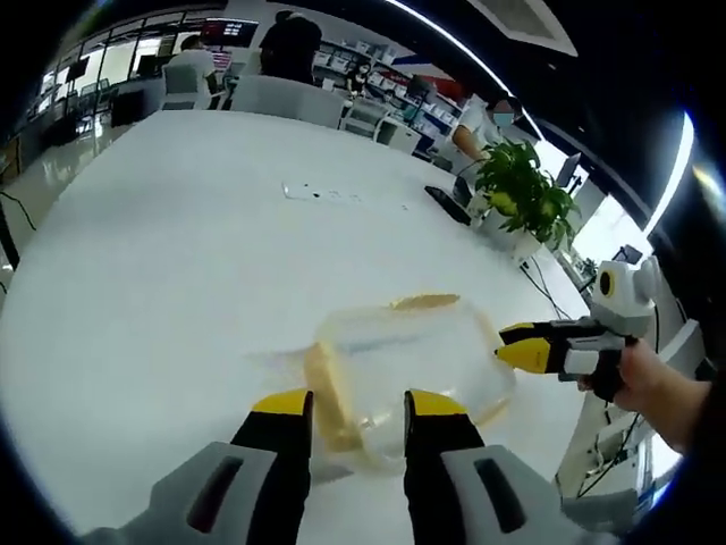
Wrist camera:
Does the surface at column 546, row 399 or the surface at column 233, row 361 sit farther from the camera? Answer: surface at column 546, row 399
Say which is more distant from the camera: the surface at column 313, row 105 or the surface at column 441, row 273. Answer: surface at column 313, row 105
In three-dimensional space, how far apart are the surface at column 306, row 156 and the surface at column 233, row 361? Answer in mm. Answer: 483
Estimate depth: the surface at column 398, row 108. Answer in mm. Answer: 3638
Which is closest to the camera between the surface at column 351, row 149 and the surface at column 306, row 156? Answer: surface at column 306, row 156
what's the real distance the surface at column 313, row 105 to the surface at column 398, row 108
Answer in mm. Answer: 3978
